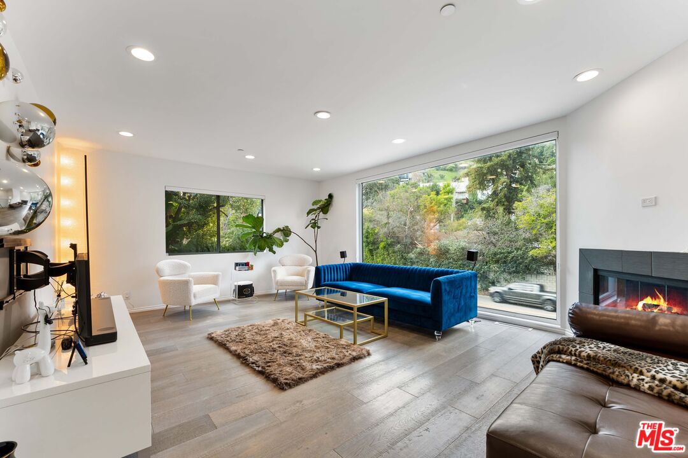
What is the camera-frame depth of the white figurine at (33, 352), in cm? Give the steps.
Edge pixels: (42, 304), (42, 376)
Physical size across the line of sight ~ 30.7 cm
Apparent size = 376 - 304 = 72 px
Focal length ~ 290 px
Distance = focal length * physical size / apparent size = 290 * 30.7 / 72 = 123.7 cm
